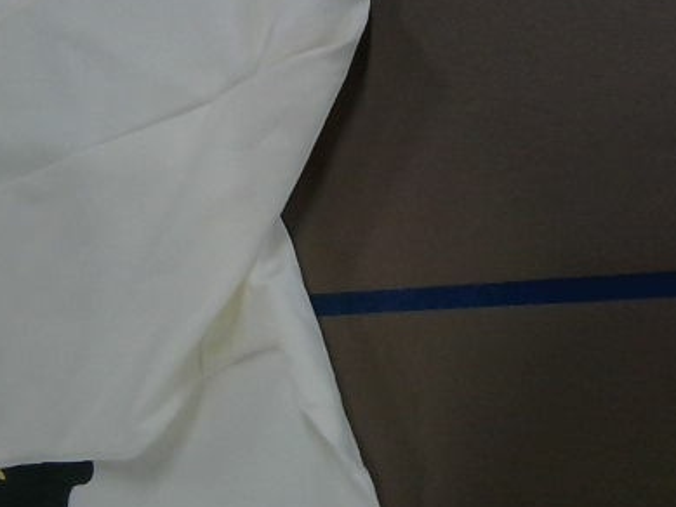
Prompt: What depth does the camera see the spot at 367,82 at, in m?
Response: 0.357 m

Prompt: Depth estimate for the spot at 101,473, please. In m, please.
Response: 0.396 m

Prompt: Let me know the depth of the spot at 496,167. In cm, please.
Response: 33.3 cm

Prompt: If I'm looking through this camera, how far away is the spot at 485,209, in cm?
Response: 33.3 cm

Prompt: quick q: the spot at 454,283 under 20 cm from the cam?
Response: nope

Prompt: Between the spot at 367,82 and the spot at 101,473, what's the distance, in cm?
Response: 22.1 cm

